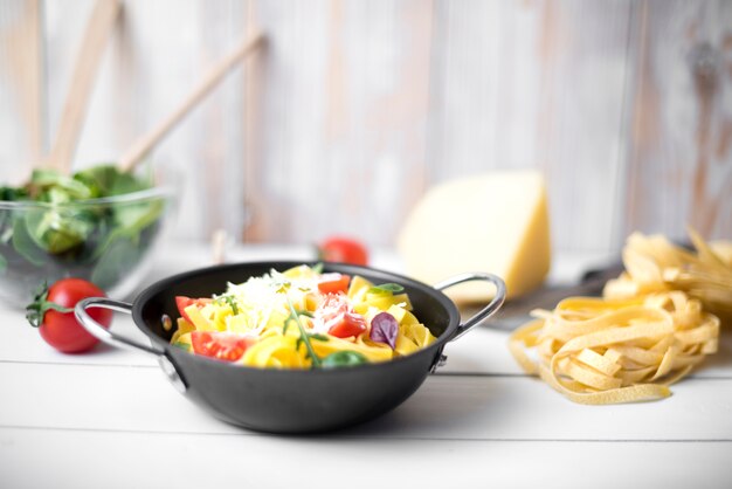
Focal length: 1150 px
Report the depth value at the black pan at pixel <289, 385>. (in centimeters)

48 cm.

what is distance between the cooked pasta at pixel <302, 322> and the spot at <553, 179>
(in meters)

0.34 m.

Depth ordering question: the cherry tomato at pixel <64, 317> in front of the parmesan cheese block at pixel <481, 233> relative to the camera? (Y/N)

Y.

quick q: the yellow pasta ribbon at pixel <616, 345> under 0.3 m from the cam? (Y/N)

N.

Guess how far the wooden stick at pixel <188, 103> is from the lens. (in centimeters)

75 cm.

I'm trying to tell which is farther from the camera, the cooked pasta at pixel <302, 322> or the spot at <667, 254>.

The spot at <667, 254>.

